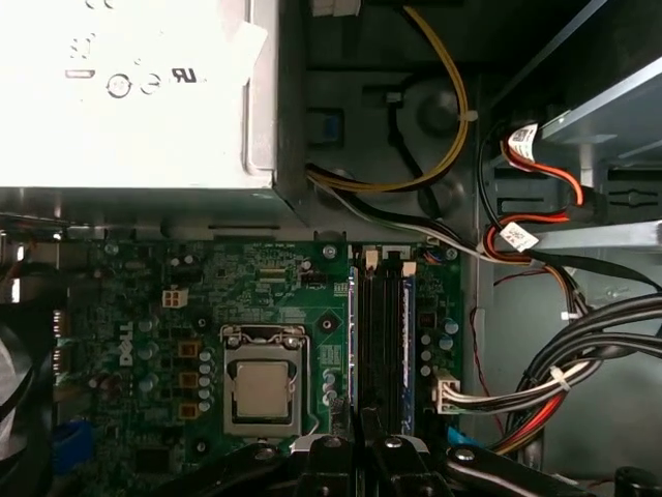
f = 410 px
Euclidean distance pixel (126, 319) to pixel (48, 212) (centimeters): 9
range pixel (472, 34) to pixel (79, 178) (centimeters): 19
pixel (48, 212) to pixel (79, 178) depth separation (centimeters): 8
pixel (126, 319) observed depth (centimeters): 25
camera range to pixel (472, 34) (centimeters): 20
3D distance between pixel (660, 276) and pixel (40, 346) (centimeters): 31
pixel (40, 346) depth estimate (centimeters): 19
